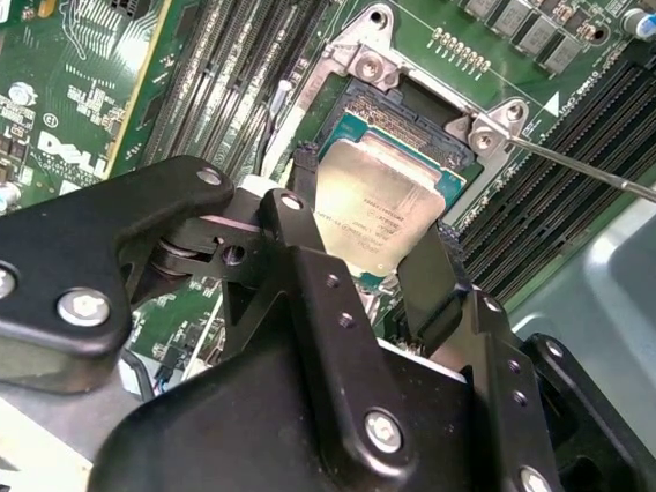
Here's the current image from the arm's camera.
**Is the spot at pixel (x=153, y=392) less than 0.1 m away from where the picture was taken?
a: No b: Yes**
a: No

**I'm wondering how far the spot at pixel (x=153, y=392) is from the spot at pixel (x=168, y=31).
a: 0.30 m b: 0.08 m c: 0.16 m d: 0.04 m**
c: 0.16 m

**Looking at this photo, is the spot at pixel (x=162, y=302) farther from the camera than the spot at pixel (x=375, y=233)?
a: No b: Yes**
b: Yes

